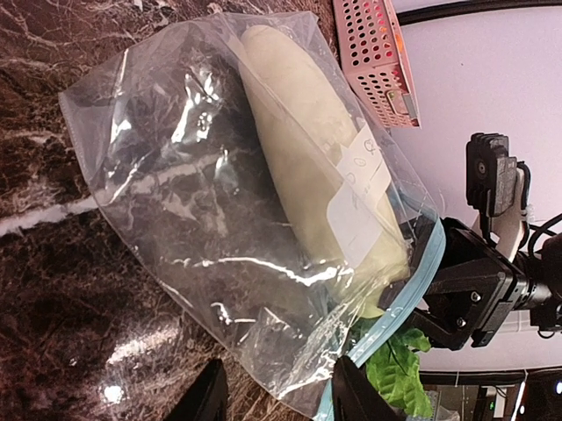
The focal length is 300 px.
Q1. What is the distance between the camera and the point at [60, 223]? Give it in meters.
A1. The camera is 0.085 meters from the point at [60, 223].

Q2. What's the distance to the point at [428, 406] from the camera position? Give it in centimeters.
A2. The point at [428, 406] sits about 16.4 centimeters away.

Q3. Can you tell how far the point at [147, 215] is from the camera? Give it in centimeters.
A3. Approximately 11.8 centimeters.

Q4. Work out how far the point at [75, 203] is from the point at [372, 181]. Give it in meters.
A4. I get 0.141 meters.

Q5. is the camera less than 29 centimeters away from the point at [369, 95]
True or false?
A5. false

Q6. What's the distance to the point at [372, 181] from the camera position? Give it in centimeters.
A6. Roughly 15.7 centimeters.

